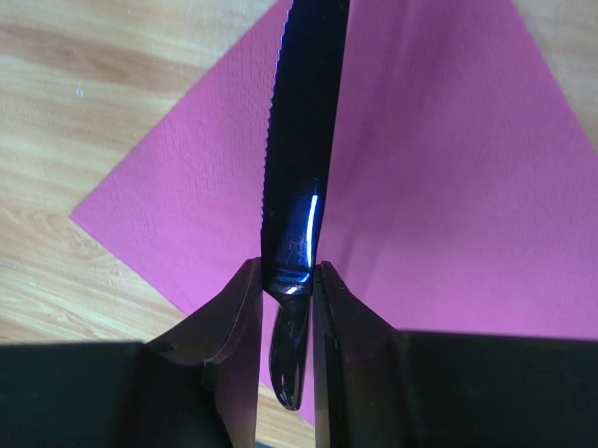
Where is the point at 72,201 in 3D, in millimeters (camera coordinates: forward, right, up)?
(196, -113, 11)

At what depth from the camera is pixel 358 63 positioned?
0.410 ft

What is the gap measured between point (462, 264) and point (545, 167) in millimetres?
48

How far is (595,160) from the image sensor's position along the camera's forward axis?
4.95 inches

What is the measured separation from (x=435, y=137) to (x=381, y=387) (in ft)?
0.34

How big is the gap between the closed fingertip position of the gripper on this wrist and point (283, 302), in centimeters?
1.2

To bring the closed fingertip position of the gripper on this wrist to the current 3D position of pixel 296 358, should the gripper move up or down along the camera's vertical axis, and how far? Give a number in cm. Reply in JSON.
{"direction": "down", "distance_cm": 4.3}

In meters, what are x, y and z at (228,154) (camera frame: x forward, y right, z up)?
(0.157, -0.028, 0.027)

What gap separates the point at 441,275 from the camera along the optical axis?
167mm

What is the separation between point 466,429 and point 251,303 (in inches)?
3.51

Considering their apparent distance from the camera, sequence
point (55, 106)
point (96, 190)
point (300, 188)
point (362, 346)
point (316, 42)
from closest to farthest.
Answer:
point (362, 346)
point (316, 42)
point (300, 188)
point (55, 106)
point (96, 190)

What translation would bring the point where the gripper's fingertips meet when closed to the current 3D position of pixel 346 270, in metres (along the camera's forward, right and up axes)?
(0.028, 0.026, -0.004)

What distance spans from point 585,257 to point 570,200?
1.03 inches

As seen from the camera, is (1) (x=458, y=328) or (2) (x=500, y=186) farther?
(1) (x=458, y=328)

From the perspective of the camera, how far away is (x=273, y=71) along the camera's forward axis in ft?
0.44

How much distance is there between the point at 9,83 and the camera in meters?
0.16

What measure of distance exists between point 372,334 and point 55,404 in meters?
0.06

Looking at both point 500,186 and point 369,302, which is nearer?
point 500,186

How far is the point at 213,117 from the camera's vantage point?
0.15m

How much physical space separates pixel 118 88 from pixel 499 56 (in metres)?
0.13

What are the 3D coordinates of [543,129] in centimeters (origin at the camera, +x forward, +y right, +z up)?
(12.4, 7.4, 2.9)

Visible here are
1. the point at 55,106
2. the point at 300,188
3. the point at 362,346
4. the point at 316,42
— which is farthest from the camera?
the point at 55,106

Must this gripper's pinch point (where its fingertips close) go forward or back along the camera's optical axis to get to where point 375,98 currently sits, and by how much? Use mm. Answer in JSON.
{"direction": "back", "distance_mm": 19}

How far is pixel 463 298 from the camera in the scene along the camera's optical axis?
0.17 m

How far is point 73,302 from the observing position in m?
0.25

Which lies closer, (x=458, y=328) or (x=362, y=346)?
(x=362, y=346)

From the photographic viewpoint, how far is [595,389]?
32 millimetres
